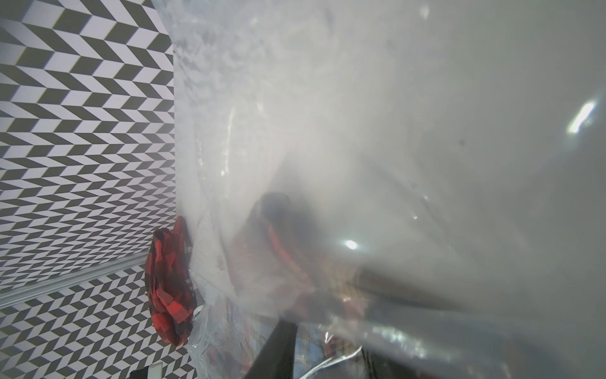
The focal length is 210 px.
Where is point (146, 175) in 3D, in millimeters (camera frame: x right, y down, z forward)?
(-330, -34, 436)

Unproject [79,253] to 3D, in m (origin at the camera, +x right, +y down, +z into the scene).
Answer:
(-0.573, 0.141, 0.532)

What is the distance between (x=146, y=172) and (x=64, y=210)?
0.507ft

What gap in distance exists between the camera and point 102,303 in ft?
1.98

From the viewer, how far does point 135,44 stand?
25.8cm

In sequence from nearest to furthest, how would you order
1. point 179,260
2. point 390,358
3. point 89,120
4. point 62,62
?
point 390,358, point 62,62, point 89,120, point 179,260

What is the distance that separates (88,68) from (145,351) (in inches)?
29.21

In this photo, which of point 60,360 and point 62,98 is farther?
point 60,360

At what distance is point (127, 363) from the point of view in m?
0.61

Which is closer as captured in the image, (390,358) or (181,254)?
(390,358)

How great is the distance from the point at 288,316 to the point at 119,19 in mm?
333

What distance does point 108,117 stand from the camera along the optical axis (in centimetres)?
31.1

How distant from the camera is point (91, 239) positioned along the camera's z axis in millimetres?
513

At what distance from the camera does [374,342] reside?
0.242 ft

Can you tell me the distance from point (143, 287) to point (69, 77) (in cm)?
62.1

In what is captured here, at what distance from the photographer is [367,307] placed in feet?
0.34
